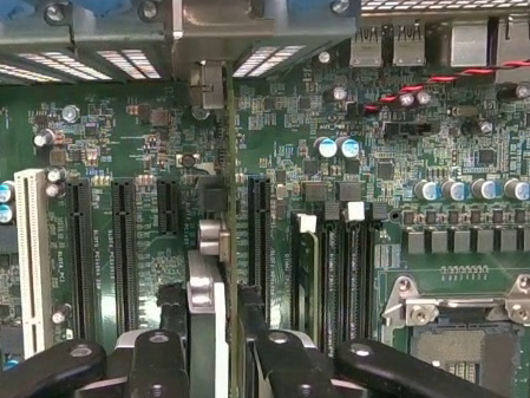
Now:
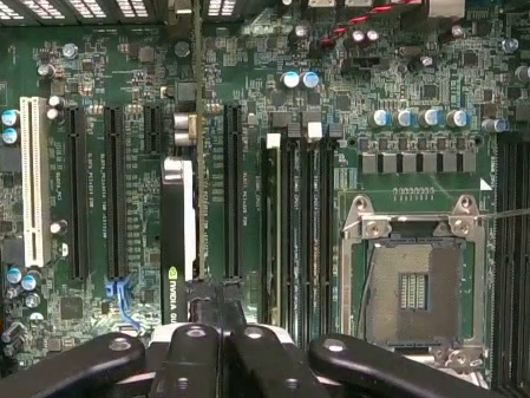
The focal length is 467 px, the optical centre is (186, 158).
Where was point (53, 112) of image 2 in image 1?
[53, 189]
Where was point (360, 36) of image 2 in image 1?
[409, 98]
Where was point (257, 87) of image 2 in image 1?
[287, 155]
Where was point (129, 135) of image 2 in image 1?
[140, 209]
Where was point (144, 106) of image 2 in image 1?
[158, 179]
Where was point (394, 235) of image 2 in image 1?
[442, 320]
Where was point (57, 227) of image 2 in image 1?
[60, 317]
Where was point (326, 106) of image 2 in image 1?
[366, 175]
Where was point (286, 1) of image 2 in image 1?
[323, 59]
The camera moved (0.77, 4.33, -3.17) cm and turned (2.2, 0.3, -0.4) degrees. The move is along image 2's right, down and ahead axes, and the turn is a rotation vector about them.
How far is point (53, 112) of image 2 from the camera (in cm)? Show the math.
Match in image 1: (53, 189)
Lens distortion: small
With the camera's turn undone = (53, 189) rotated by (-2.2, -0.3, 0.4) degrees = (50, 206)
Parallax in y = 206 - 112 = 94 px
Pixels from centre = 206 - 158 = 48 px
Depth = (focal length * move down - pixels from centre * move ahead) / parallax = (467 * 4.33 - 48 * (-3.17)) / 94 = (2022.11 - (-152.16)) / 94 = 2174.27 / 94 = 23.1 cm
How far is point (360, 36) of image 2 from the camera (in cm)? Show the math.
Match in image 1: (409, 98)
Lens distortion: small
With the camera's turn undone = (409, 98) rotated by (-2.2, -0.3, 0.4) degrees = (405, 118)
Parallax in y = 118 - 36 = 82 px
Pixels from centre = 118 - 158 = -40 px
Depth = (focal length * move down - pixels from centre * move ahead) / parallax = (467 * 4.33 - (-40) * (-3.17)) / 82 = (2022.11 - 126.8) / 82 = 1895.31 / 82 = 23.1 cm
